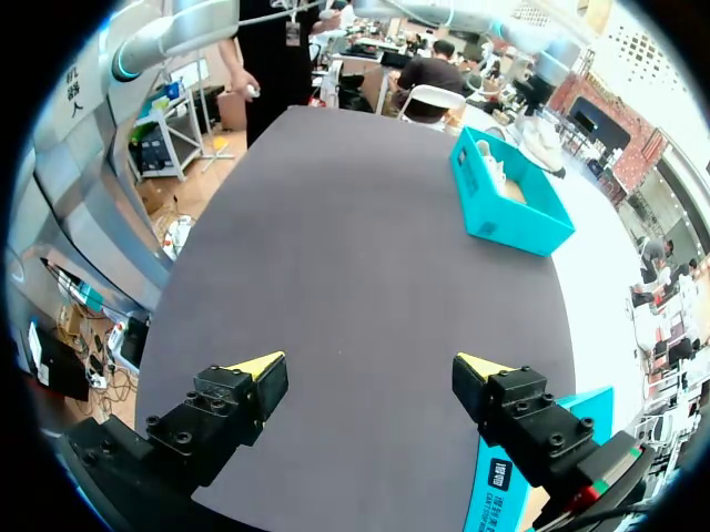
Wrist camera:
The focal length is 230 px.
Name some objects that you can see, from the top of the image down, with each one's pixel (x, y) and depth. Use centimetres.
- white chair: [328, 93]; 162.4 cm
- white chair: [432, 95]; 131.4 cm
- turquoise storage bin: [540, 226]; 46.2 cm

